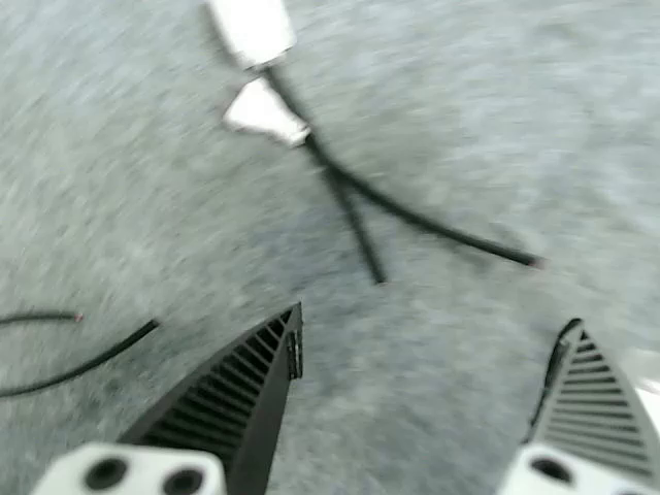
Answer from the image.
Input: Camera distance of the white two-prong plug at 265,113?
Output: It's about 24.0 cm away.
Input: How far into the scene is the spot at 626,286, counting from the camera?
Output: 19.2 cm from the camera.
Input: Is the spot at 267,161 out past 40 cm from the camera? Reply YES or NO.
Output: NO
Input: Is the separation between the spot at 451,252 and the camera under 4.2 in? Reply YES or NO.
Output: NO
